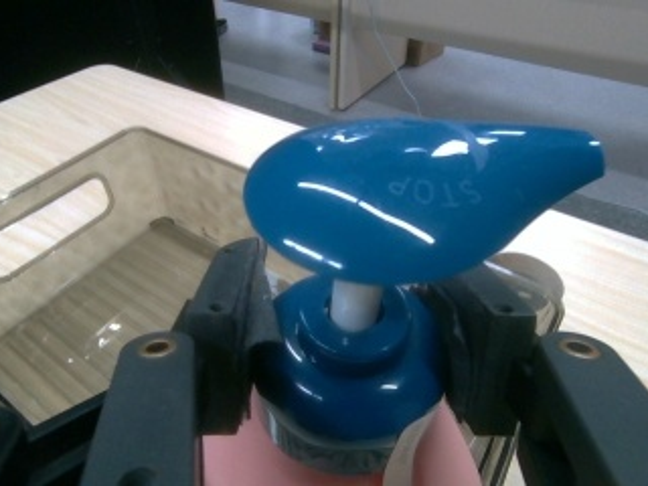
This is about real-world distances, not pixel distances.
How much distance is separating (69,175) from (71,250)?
4.9cm

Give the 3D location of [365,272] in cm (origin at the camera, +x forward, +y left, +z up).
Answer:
(6.2, -0.6, -0.4)

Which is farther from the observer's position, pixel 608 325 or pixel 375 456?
pixel 608 325

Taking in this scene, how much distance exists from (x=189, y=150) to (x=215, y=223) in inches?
2.10

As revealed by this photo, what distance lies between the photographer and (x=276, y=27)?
224.9 cm

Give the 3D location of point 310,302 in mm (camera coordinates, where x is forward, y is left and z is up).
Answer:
(81, 3, -11)

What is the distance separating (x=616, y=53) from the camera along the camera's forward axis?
1.179 m

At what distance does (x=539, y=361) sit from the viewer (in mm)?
70

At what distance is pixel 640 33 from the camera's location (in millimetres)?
1132

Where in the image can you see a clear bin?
(23, 294)

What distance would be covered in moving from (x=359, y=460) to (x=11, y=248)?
0.319 m

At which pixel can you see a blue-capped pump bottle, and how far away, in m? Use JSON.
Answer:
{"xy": [357, 345], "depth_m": 0.075}

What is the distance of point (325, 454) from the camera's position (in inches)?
3.08

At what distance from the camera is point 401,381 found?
77 mm

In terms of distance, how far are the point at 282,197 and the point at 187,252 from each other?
0.818 feet

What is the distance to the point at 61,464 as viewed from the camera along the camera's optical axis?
6.0cm

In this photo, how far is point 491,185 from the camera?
6.2 cm

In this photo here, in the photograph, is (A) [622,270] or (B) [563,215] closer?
(A) [622,270]

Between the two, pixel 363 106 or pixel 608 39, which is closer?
pixel 608 39
